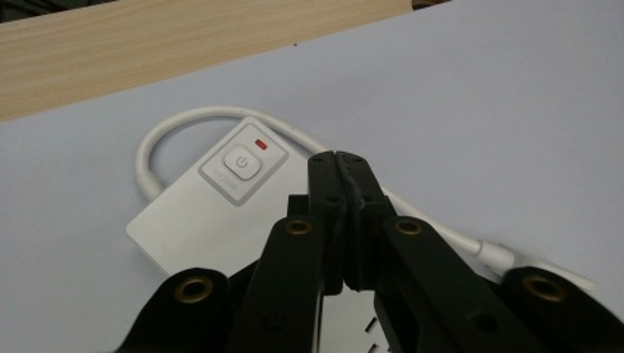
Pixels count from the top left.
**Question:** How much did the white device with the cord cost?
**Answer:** I can't tell its price from the photo.

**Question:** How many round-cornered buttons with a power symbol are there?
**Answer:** There is one button with a power symbol.

**Question:** From the camera, how far is the small red light located at [259, 144]? Tell me briefly.
**Answer:** 0.164 m.

**Question:** Give me the direct distance from the spot at pixel [16, 127] to the small red light located at [259, 144]. Tell me briefly.
**Answer:** Approximately 0.144 m.

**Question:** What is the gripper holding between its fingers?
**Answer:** Nothing, its fingers are closed.

**Question:** Please tell me the depth of the spot at pixel [356, 180] as seen from the camera. Answer in a sentence.
**Answer:** It's 0.089 m away.

**Question:** What is the depth value of the spot at pixel [16, 127]? Answer in a sentence.
**Answer:** I'd say 0.181 m.

